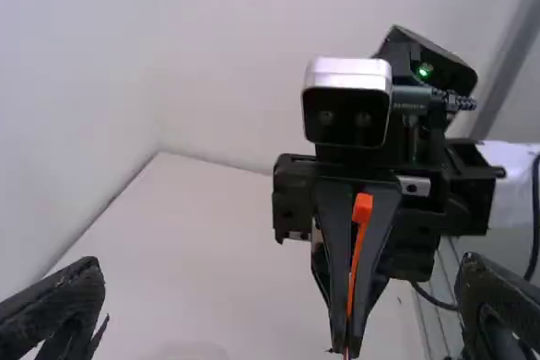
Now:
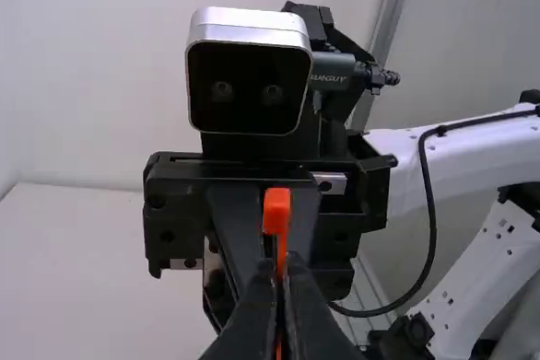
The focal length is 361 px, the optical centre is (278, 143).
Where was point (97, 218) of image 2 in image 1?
[218, 189]
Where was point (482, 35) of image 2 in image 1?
out of view
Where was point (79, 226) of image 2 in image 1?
[204, 194]
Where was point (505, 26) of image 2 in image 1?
out of view
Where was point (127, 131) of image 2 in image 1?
[250, 115]
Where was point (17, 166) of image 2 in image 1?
[162, 136]
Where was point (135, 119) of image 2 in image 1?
[258, 105]
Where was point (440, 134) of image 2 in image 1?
moved
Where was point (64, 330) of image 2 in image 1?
[188, 277]
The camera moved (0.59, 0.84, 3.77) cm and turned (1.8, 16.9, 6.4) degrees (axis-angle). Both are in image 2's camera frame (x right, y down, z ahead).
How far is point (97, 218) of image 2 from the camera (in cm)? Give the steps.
In image 1: (218, 189)
Lens distortion: small
With the camera's turn undone = (218, 189) rotated by (-1.8, -16.9, -6.4) degrees = (106, 219)
Parallax in x = 106 - 97 = 9 px, too small to triangulate
Depth ≈ 79.5 cm
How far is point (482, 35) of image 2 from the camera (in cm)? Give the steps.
In image 1: out of view, so can't triangulate
Depth ≈ 87.4 cm
